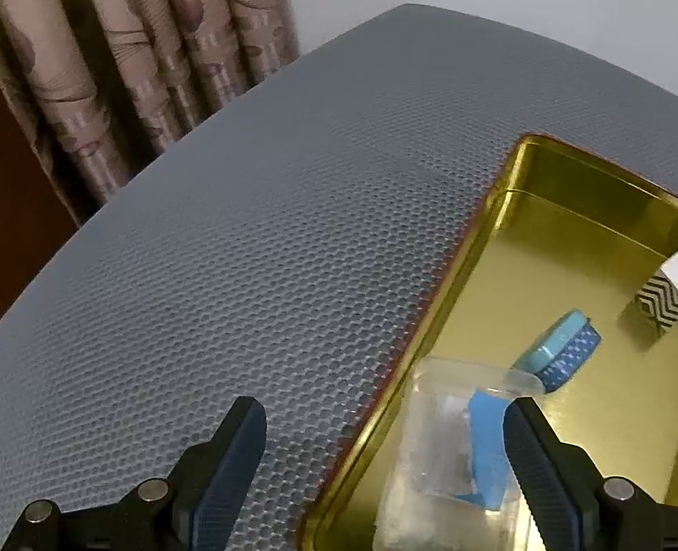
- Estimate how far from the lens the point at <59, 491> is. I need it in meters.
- ~0.214m.
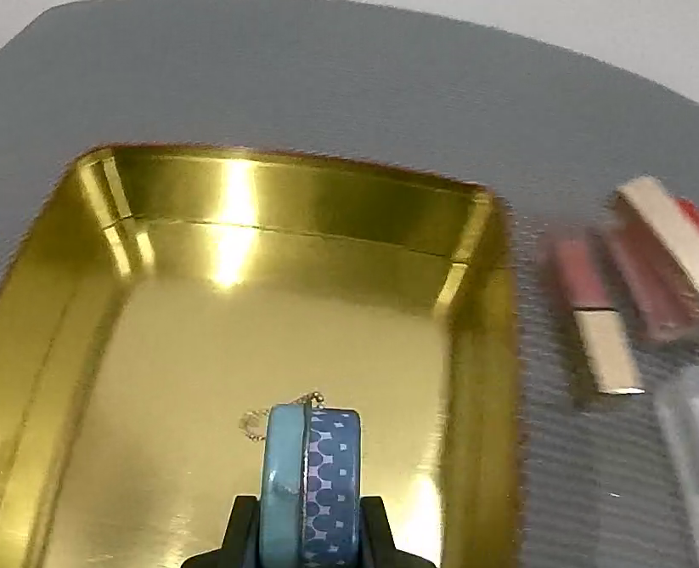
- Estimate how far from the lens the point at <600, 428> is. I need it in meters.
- ~0.209m.
